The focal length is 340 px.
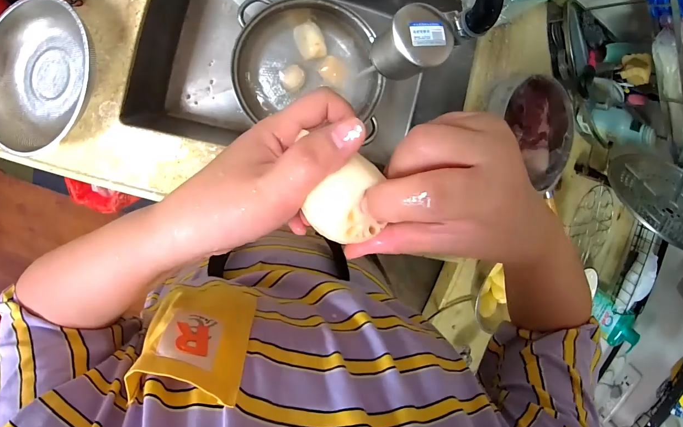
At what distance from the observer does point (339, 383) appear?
226 millimetres

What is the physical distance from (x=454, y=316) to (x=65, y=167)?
0.804m

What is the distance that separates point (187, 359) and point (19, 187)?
6.335 ft

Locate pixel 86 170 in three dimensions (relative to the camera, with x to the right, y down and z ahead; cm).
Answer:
(-42.0, -6.4, 44.8)

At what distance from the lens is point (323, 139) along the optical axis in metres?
0.155

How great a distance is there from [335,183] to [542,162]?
554 mm

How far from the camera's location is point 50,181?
137.4 centimetres

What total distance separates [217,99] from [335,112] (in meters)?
0.569

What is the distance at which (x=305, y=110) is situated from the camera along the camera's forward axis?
0.649 ft

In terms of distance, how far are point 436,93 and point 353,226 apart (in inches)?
23.72

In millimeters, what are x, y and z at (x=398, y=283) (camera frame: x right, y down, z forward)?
(162, 194, 932)

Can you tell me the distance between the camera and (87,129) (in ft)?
1.403

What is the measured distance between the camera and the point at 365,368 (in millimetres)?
242

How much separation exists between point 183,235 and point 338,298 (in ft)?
0.555

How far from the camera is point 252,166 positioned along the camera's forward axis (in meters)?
0.178

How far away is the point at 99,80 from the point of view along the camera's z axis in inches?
15.91

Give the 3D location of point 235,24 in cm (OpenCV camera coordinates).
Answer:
(-21.5, -40.2, 61.9)

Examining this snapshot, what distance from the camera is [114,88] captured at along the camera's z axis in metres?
0.418
